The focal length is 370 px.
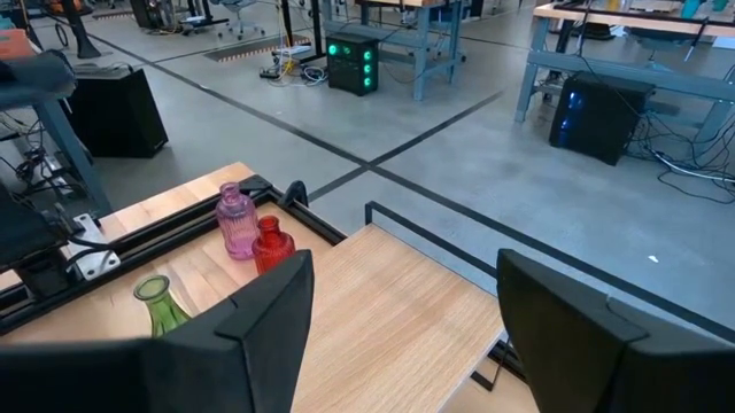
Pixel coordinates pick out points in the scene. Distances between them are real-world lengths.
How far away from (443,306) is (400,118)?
2919mm

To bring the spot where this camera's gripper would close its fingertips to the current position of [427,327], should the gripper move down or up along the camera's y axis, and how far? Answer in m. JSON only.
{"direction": "down", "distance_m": 0.096}

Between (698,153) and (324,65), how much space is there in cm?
345.5

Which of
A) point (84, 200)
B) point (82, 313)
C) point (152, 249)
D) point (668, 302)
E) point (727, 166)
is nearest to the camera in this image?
point (82, 313)

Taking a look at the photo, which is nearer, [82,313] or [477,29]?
[82,313]

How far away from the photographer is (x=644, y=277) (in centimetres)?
166.4

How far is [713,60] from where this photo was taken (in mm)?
2518

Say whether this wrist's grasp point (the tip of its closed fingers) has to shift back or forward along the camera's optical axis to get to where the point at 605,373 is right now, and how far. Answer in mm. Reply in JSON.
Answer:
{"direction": "back", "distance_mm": 47}

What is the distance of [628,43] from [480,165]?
1.755 m

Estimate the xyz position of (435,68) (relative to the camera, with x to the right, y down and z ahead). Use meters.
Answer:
(0.692, -1.331, 3.655)

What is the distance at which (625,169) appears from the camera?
239.9cm

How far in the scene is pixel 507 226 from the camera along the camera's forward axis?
1.987m

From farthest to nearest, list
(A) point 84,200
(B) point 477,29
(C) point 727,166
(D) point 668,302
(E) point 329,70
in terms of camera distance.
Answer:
(B) point 477,29
(E) point 329,70
(C) point 727,166
(A) point 84,200
(D) point 668,302

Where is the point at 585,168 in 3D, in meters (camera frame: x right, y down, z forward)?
(1.446, -0.232, 2.432)

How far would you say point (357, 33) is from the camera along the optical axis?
352.1 centimetres

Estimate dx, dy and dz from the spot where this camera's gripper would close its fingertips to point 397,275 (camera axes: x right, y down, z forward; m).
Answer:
(0.024, 0.059, 0.286)

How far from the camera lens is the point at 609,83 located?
2.377 m

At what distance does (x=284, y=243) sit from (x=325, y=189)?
5.996 feet

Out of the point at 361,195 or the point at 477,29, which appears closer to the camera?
the point at 361,195

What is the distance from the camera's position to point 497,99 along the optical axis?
11.288 feet

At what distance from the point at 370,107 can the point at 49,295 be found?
305.5 cm

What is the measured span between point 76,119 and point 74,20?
3.159 m

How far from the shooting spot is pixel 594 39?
9.828 ft

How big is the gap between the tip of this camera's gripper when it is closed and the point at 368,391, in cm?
22.9

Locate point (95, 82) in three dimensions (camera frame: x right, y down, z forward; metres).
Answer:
(-1.696, -0.763, 2.314)

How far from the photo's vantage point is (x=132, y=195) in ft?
7.449

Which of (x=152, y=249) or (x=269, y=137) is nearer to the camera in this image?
(x=152, y=249)
